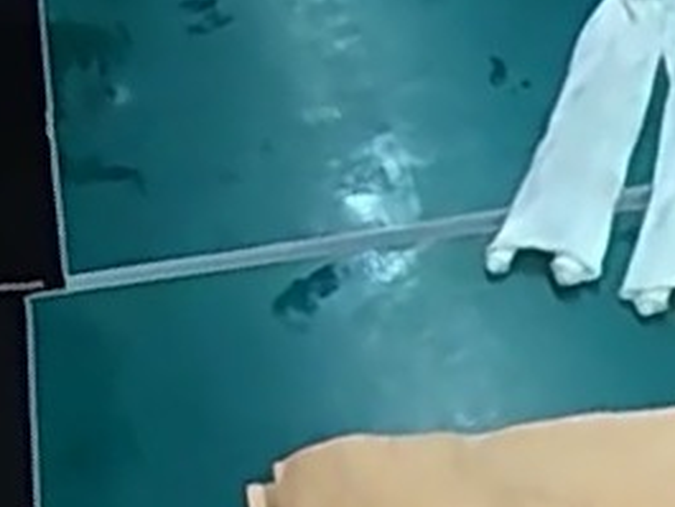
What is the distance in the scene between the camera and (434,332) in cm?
50.4

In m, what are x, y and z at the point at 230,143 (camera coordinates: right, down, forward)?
(-0.040, -0.041, 0.564)

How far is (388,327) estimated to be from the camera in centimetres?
50.5

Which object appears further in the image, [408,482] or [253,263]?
[253,263]

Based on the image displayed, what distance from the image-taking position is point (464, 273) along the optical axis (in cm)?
52.4

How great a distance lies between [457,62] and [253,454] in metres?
0.21

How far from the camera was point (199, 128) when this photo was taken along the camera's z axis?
57.1 cm

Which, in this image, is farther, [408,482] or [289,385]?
[289,385]

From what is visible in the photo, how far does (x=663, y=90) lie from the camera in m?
0.58

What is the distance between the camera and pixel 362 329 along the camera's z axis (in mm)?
505

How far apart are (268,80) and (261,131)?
0.109 ft

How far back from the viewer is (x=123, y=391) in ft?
1.60

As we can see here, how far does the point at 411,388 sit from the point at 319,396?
30 mm

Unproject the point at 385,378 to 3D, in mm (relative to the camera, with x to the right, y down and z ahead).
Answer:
(16, 40, 488)

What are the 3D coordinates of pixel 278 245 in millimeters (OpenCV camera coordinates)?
(-21, -3, 530)

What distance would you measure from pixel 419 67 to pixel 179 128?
0.328 feet

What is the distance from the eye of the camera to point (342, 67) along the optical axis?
1.971 feet

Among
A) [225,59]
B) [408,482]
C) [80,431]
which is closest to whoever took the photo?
[408,482]

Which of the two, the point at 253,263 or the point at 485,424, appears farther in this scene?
the point at 253,263

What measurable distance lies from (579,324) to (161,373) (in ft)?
0.46

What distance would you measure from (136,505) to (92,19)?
9.52 inches

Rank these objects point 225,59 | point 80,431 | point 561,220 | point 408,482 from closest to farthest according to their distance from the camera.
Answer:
point 408,482, point 80,431, point 561,220, point 225,59

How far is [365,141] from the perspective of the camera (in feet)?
1.85
